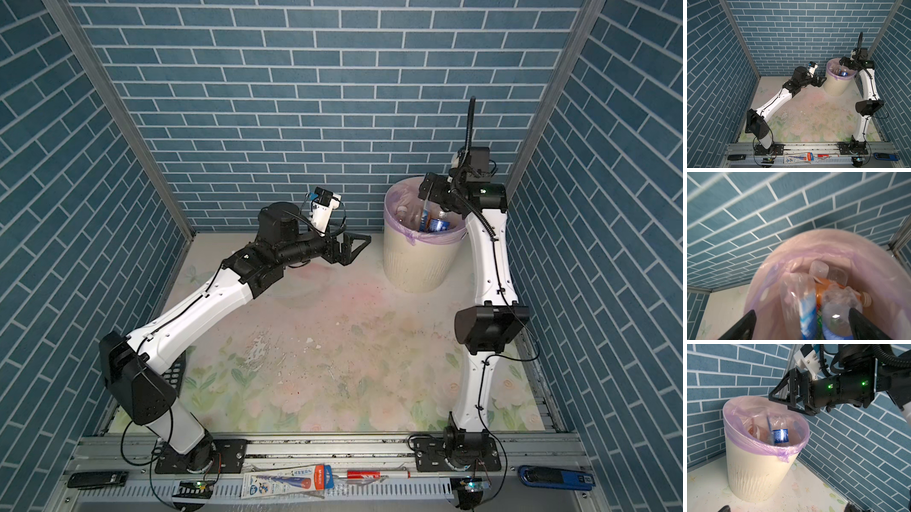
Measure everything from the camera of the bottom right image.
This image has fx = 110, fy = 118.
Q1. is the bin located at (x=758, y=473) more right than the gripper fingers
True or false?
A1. False

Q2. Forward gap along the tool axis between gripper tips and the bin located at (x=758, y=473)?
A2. Roughly 19.3 cm

